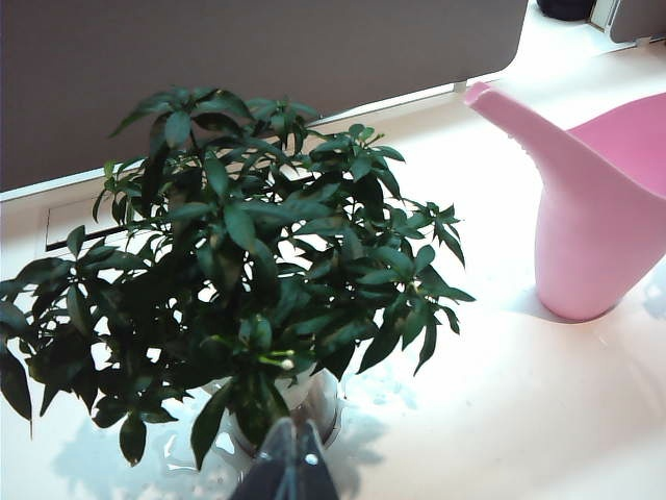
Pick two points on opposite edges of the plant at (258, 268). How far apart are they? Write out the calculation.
Physical span ≈ 21.1 cm
Edges: (122, 451), (364, 127)
Span in the image = √((364 - 122)² + (451 - 127)²) = 404 px
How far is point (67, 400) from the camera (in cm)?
47.7
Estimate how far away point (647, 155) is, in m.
0.447
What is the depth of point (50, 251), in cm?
62.8
